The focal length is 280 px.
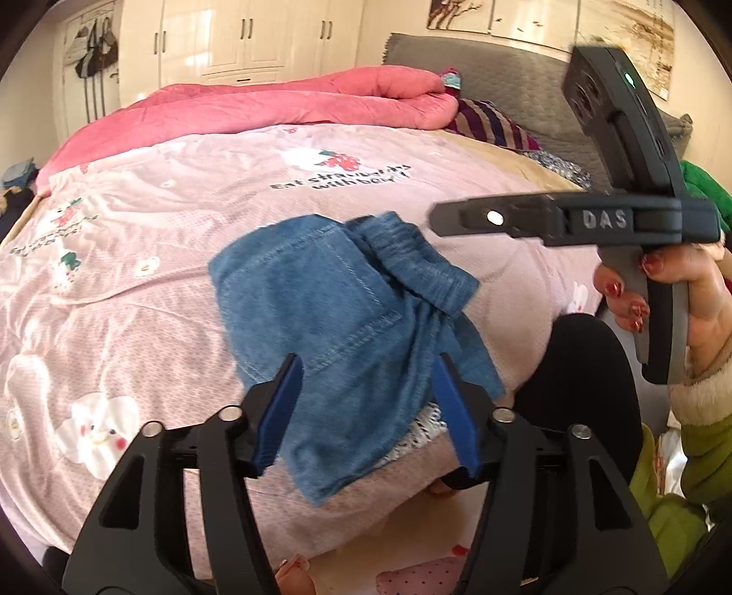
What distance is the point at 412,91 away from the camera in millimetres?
1000

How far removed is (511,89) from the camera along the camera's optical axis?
1.090 m

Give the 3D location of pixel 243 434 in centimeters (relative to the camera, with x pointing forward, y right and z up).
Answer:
(6.6, -3.4, -4.0)

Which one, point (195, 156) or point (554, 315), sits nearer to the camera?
point (554, 315)

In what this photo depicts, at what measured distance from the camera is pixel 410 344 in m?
0.171

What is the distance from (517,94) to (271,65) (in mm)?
2195

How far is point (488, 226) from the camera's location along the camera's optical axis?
0.407 feet

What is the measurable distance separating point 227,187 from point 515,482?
47.9cm

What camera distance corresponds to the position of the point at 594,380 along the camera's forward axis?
0.649ft

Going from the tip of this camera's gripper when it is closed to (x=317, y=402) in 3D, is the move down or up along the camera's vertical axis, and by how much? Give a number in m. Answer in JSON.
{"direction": "down", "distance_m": 0.027}

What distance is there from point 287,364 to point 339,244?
0.114 meters

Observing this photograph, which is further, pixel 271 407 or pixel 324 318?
pixel 324 318

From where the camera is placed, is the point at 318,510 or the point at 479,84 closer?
the point at 318,510

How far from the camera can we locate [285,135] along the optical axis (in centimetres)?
58.6

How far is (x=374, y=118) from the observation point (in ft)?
2.612

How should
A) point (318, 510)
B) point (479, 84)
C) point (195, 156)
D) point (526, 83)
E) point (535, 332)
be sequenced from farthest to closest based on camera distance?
point (479, 84), point (526, 83), point (195, 156), point (535, 332), point (318, 510)

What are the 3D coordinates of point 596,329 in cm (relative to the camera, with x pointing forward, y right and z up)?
(24.6, 27.1, -4.3)

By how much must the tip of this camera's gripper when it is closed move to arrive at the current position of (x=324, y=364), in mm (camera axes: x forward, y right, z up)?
(30, -24, -7)

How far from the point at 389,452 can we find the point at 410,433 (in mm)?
19

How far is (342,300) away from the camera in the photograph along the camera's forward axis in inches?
7.03

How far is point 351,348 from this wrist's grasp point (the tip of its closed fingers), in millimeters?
36

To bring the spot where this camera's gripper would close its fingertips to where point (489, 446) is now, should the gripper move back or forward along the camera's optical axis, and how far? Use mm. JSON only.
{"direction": "back", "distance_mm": 66}

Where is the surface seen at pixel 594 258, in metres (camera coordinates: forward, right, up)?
(0.407, 0.441, 0.065)

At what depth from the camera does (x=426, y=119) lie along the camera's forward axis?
95.8 cm

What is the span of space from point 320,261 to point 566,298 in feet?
1.121

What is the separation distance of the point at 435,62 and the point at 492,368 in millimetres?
2035

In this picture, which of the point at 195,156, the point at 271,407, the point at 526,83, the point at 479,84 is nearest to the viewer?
the point at 271,407
